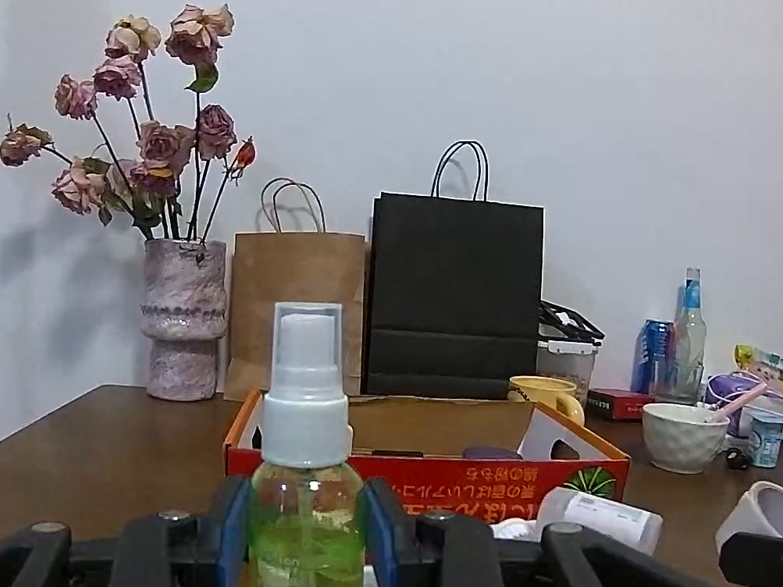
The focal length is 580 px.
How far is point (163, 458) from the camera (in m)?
0.60
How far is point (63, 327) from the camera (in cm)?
97.4
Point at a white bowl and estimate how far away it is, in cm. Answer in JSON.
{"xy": [682, 444], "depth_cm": 57.9}
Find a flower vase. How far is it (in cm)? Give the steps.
Pixel: (183, 307)
Edge pixels: (142, 320), (226, 320)
Apparent span = 226 − 142 = 84 px
Actual span ≈ 12.6 cm
Depth = focal length × actual span ÷ apparent span = 580 × 12.6 ÷ 84 = 87.0 cm
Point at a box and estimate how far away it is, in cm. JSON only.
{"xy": [430, 433], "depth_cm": 65.4}
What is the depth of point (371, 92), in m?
0.90
